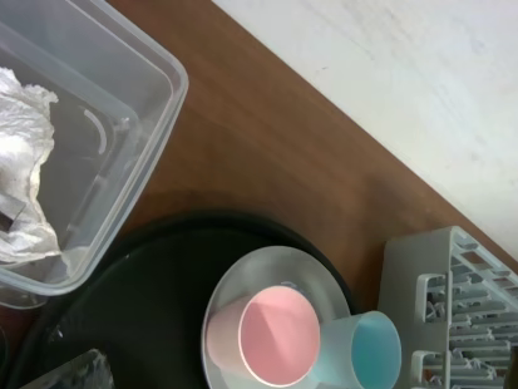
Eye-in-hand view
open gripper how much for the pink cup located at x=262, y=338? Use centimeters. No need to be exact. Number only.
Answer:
10
